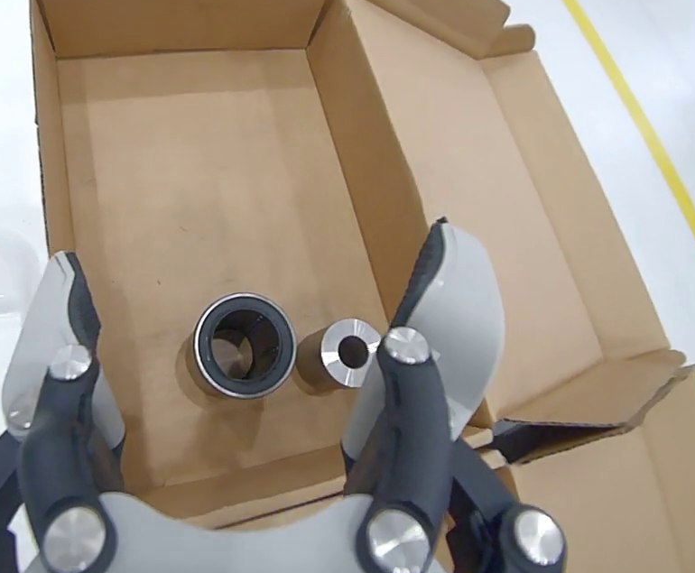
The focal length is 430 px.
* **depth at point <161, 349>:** 25.6 centimeters
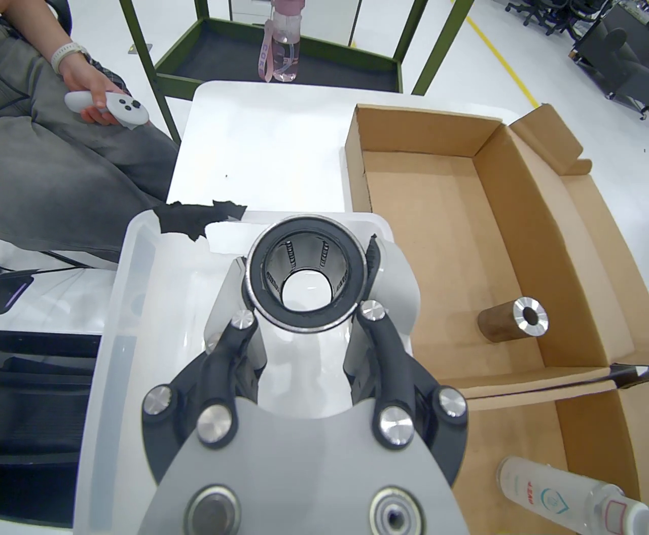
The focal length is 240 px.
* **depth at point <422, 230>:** 30.7 centimeters
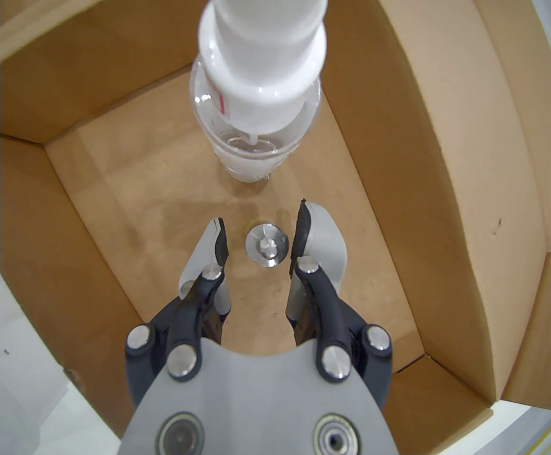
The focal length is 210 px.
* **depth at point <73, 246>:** 12.9 centimeters
